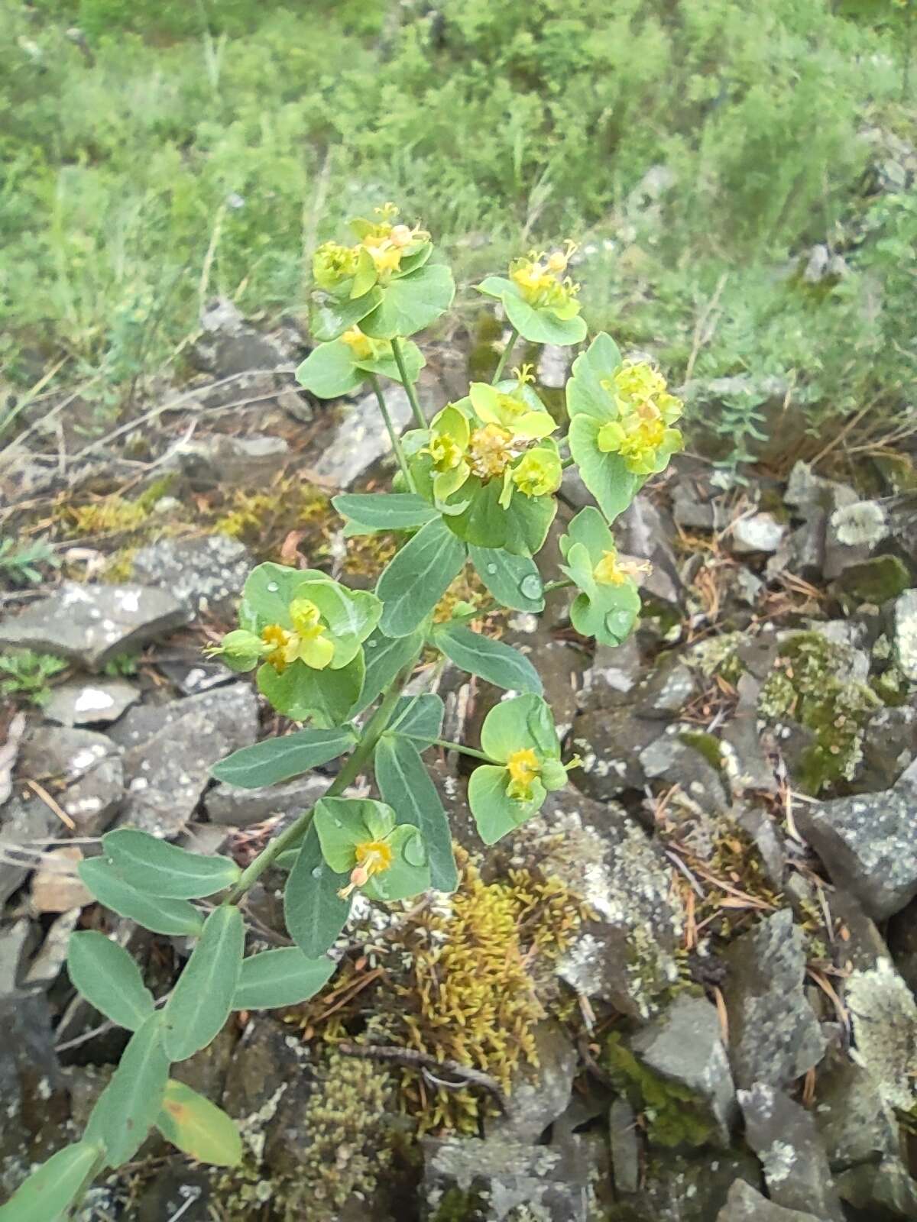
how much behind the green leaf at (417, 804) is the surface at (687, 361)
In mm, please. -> The surface at (687, 361) is 190 millimeters farther back.
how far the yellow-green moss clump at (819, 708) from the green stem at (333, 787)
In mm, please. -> roughly 184 millimeters
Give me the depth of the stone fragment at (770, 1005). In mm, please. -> The stone fragment at (770, 1005) sits about 334 millimeters away.
